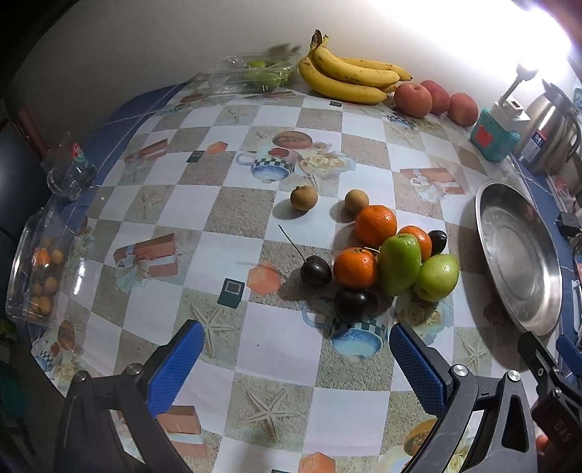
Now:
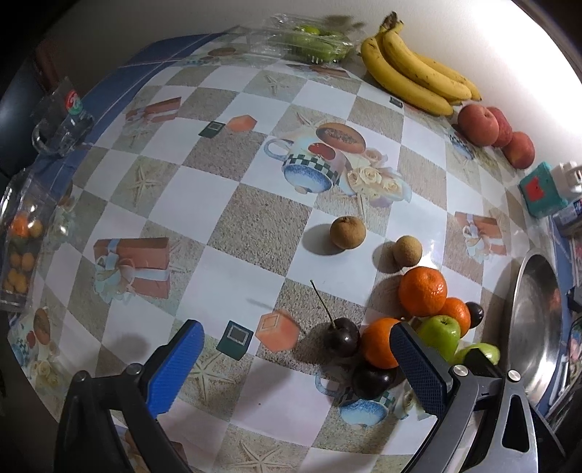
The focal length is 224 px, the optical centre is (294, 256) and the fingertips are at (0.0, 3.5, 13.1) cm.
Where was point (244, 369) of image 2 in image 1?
[241, 314]
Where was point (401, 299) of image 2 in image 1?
[358, 235]
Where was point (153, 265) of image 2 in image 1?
[164, 254]
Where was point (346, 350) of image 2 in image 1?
[319, 277]
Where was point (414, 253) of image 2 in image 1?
[359, 199]
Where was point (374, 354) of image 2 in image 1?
[344, 275]
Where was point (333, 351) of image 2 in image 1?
[310, 281]
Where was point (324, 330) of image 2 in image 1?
[300, 270]
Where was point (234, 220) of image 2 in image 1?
[221, 210]
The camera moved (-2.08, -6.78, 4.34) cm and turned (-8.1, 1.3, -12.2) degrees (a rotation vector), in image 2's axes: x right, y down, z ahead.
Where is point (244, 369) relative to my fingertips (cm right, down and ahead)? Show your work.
Same point in image 1: (241, 314)
Lens distortion: too large to triangulate
Estimated depth: about 14.3 cm
Right of the camera: about -3.6 cm
Down from the camera: about 8.1 cm
From the fingertips = (right, down, depth) - fingertips = (-3.6, 8.1, 14.3) - (0.0, 3.5, 13.1) = (-3.6, 4.6, 1.2) cm
Would closing now pinch that exact spot? no
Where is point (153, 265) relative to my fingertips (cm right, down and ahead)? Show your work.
Same point in image 1: (164, 254)
Lens distortion: too large to triangulate
Estimated depth: about 15.6 cm
Right of the camera: about -11.5 cm
Down from the camera: about 0.7 cm
From the fingertips = (right, down, depth) - fingertips = (-11.5, 0.7, 15.6) - (0.0, 3.5, 13.1) = (-11.5, -2.8, 2.5) cm
Would closing now pinch that exact spot? no
